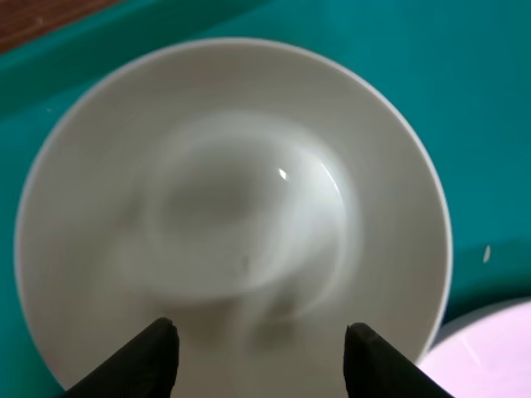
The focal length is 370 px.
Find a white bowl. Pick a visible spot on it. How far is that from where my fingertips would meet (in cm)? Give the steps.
Where the fingertips would meet: at (260, 337), depth ≈ 9.5 cm
White bowl: at (232, 211), depth ≈ 14.5 cm
Ahead = object depth − fingertip depth = 14.5 − 9.5 = 5.0 cm
Right of the fingertips ≈ -1.1 cm
Down from the fingertips ≈ -3.2 cm
Total distance = √(ahead² + right² + down²) = √(5.0² + (-1.1)² + (-3.2)²) = 6.0 cm
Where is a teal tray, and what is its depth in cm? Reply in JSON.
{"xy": [471, 62], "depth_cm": 14.4}
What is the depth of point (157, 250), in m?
0.145
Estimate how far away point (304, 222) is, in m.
0.146
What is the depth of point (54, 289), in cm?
10.7
